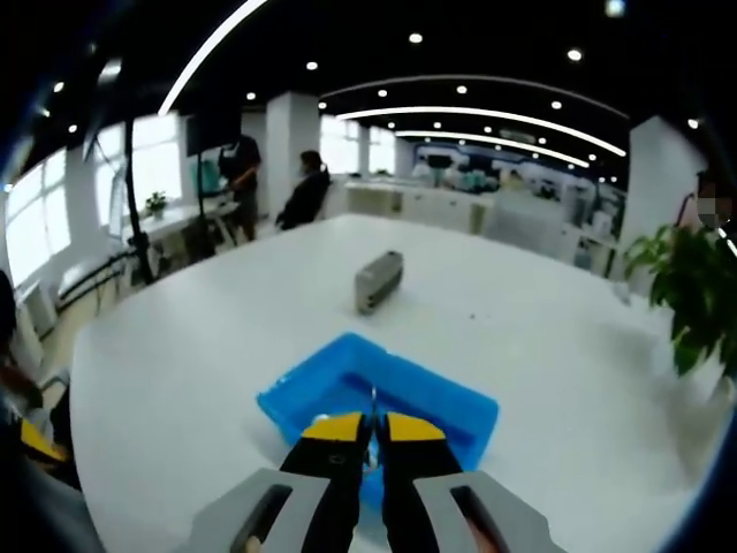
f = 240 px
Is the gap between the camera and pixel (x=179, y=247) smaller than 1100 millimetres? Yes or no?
No.
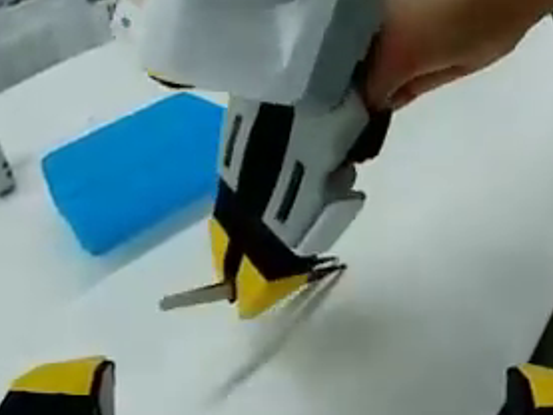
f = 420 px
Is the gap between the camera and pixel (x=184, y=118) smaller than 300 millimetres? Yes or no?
No.
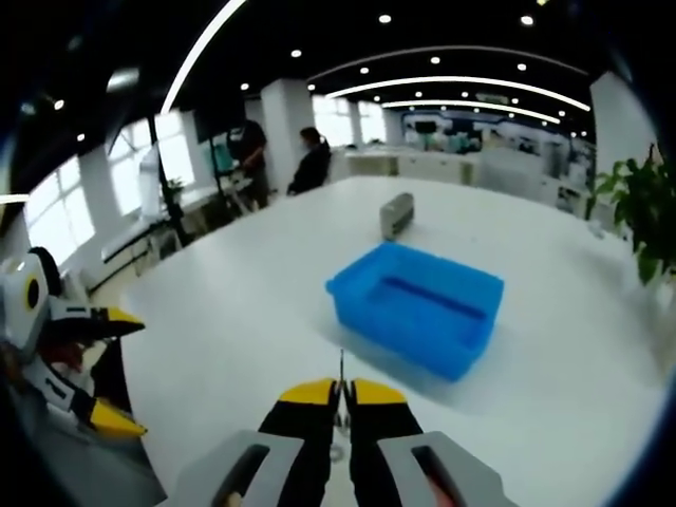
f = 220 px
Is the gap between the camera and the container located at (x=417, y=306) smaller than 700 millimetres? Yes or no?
Yes.
